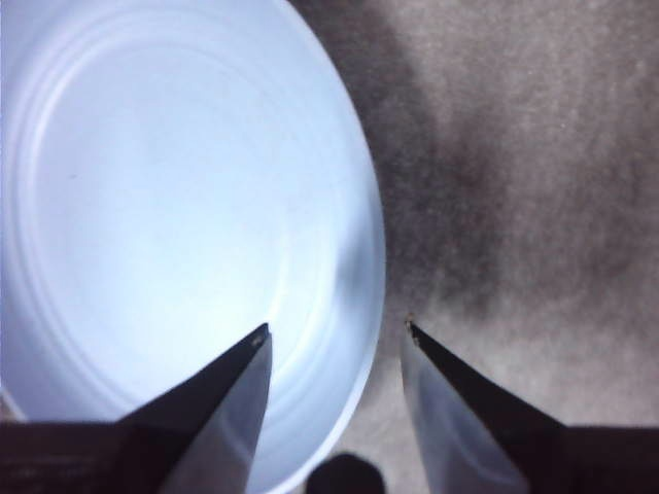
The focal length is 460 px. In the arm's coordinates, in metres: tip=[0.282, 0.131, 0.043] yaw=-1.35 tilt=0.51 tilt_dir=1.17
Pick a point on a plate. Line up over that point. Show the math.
Plate: pixel (155, 206)
Where the gripper would land: (364, 340)
Gap right in the image ≈ -0.080 m
Gap up in the image ≈ 0.038 m
Image right, in the arm's axes = (cos(yaw), sin(yaw)) = (cos(-1.35), sin(-1.35)) = (0.219, -0.976)
Image up, in the arm's axes = (-sin(yaw), cos(yaw)) = (0.976, 0.219)
Move = gap right × image right + gap up × image up = -0.080 × (0.219, -0.976) + 0.038 × (0.976, 0.219) = (0.020, 0.086) m
Target = tip + move = (0.282, 0.131) + (0.020, 0.086) = (0.302, 0.217) m
Distance to move = √(0.020² + 0.086²) = 0.088 m
Lined up before moving (within 0.02 m)? 0.088 ≥ 0.02, so no
